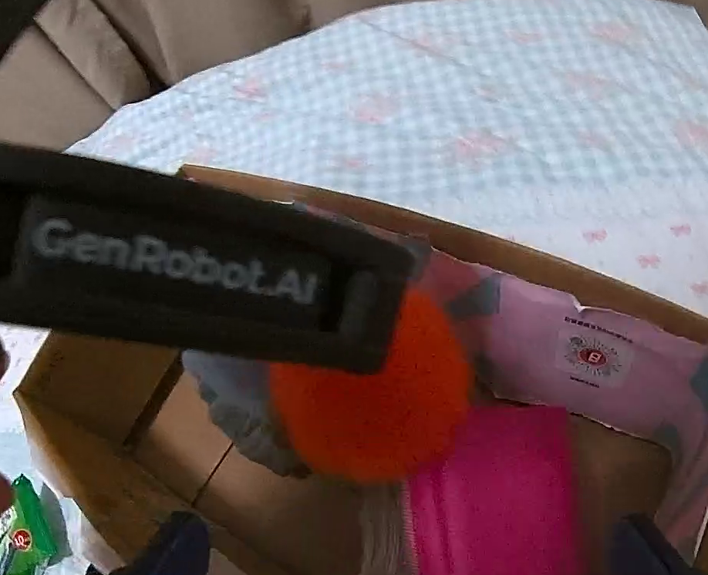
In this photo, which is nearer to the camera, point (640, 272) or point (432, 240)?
point (432, 240)

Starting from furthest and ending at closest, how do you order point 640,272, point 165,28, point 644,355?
point 165,28
point 640,272
point 644,355

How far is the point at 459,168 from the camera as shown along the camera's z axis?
346 millimetres

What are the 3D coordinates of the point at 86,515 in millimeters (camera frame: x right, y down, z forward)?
(-108, 81, 148)

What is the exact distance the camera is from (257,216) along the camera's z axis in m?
0.07

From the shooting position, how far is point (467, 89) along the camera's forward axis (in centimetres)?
40.3

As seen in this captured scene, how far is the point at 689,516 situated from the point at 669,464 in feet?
0.24

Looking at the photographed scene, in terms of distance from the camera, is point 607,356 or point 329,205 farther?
point 329,205

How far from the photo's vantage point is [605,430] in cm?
18.9

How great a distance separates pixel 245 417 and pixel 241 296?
0.478ft

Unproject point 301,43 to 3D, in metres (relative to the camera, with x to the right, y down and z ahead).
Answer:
(-0.067, -0.291, 0.506)

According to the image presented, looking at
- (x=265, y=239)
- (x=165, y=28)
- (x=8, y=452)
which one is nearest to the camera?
(x=265, y=239)

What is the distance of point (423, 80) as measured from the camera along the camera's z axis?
1.386 feet

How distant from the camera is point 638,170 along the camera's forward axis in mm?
294

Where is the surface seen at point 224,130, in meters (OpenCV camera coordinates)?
(-0.144, -0.177, 0.492)

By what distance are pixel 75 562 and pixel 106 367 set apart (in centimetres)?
14.5

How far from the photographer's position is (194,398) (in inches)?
11.31

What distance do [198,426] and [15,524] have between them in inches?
6.68

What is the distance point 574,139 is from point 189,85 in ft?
1.50

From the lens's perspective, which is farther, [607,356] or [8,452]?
[8,452]

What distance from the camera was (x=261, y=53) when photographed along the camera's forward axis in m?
0.53

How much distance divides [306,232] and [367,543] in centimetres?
17.4

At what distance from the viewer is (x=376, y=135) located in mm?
399
